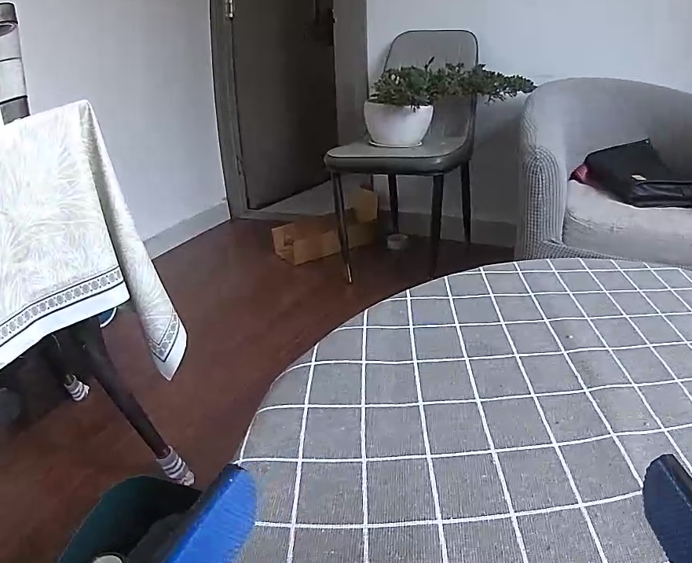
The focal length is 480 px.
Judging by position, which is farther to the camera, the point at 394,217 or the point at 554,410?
the point at 394,217

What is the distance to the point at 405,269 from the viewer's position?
1.670 meters

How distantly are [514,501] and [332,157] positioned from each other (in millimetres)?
1373

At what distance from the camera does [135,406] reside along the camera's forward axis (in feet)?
2.624

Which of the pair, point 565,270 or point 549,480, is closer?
point 549,480

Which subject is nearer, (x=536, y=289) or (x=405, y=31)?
(x=536, y=289)

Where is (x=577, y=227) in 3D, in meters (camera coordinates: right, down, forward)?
(0.507, -0.128, 0.979)

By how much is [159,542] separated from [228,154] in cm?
248.9

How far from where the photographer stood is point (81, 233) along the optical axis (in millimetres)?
582

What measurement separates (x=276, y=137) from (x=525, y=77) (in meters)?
1.507

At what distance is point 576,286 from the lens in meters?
0.363

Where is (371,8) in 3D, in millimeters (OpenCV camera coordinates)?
(50, -1061, 1668)

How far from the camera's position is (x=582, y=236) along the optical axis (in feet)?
3.210

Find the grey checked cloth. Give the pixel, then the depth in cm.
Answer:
(607, 462), 19.7 cm

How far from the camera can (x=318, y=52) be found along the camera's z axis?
2680 mm

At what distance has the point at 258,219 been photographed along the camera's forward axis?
2433mm

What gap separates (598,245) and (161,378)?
1.156 m

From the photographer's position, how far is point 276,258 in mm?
1910
